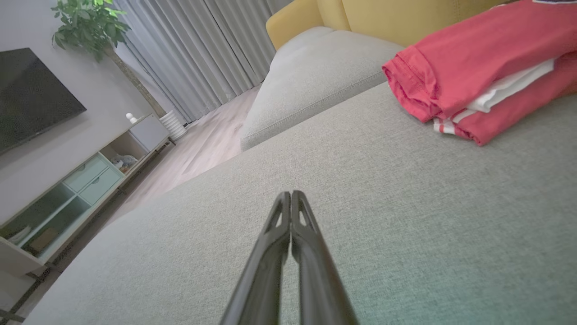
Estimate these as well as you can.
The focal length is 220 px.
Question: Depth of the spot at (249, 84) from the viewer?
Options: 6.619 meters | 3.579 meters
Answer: 3.579 meters

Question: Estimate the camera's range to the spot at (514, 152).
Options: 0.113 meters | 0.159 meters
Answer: 0.159 meters

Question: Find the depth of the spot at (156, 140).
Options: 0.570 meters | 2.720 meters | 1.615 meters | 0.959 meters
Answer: 2.720 meters

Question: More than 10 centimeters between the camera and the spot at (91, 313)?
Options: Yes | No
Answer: Yes

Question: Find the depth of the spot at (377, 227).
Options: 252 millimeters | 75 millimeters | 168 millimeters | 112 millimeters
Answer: 168 millimeters

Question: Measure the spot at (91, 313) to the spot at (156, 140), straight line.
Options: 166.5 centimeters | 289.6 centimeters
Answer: 289.6 centimeters

